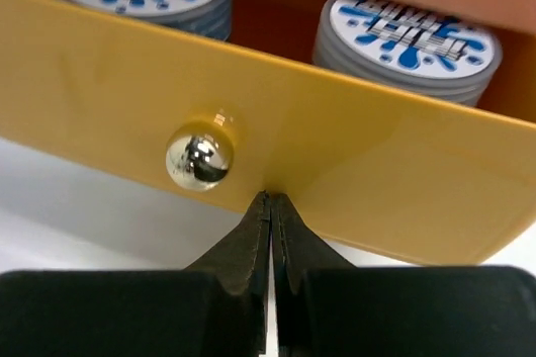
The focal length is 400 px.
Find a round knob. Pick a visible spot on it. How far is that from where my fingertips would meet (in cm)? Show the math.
Where the fingertips would meet: at (270, 204), depth ≈ 14.9 cm
Round knob: at (197, 161), depth ≈ 12.6 cm
Forward = object depth − fingertip depth = 12.6 − 14.9 = -2.3 cm
Right of the fingertips ≈ -2.3 cm
Down from the fingertips ≈ -1.7 cm
Distance = √(forward² + right² + down²) = √((-2.3)² + (-2.3)² + (-1.7)²) = 3.7 cm
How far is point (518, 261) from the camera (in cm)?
27.5
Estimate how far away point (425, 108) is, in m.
0.106
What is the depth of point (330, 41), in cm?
13.6
